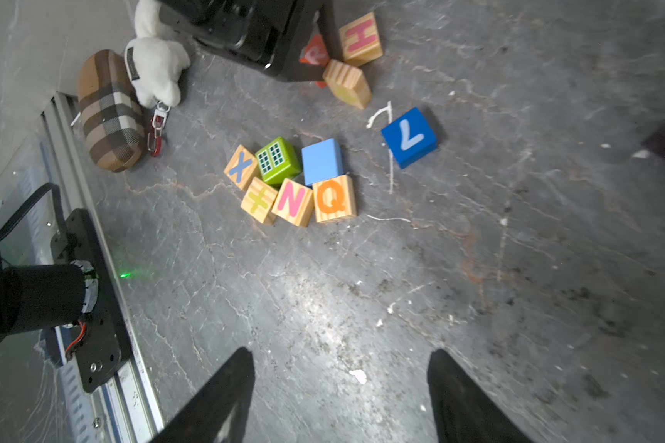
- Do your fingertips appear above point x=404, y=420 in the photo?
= yes
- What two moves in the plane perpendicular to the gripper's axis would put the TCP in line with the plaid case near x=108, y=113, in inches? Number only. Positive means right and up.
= -10.5, 2.0
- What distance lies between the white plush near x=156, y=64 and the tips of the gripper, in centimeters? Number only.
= 32.9
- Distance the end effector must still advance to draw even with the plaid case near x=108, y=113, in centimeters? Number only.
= 24.0
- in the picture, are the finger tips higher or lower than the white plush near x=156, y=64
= lower
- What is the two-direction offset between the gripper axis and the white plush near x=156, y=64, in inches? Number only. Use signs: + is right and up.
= -7.9, 3.8
